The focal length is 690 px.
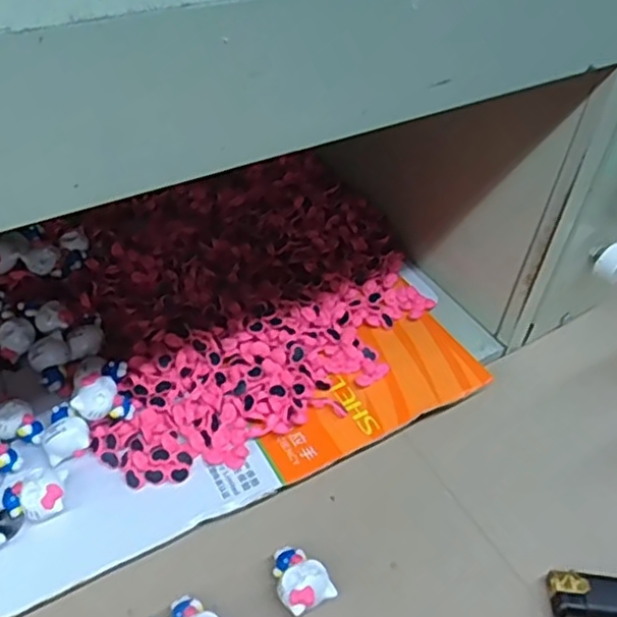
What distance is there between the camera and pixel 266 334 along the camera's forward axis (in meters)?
0.443

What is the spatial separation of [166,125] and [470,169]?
0.873ft

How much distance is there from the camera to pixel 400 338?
0.468 meters

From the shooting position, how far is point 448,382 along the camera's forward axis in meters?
0.446

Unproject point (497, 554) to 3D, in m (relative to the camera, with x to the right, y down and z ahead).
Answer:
(0.104, 0.135, 0.390)

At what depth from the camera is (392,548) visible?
0.382 m

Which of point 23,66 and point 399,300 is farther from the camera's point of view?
point 399,300

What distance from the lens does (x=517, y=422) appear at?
460 millimetres

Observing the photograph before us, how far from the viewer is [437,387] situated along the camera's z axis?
0.443m

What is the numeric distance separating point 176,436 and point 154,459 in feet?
0.065

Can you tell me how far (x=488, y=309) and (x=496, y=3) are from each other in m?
0.263

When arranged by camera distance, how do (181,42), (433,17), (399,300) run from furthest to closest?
1. (399,300)
2. (433,17)
3. (181,42)

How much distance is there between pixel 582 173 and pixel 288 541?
0.258 meters

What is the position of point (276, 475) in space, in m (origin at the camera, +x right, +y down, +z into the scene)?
(-0.018, 0.093, 0.389)

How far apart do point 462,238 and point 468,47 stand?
22.4 cm

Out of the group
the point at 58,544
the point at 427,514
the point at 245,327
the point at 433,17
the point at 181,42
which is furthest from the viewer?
the point at 245,327

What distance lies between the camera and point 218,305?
0.451 m

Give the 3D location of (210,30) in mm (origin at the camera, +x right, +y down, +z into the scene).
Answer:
(-29, -83, 199)

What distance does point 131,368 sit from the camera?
0.415 m

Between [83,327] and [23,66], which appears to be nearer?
[23,66]

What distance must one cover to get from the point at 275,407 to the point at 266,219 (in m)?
0.171

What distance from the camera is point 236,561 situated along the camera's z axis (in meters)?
0.364

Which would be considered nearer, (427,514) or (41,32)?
(41,32)
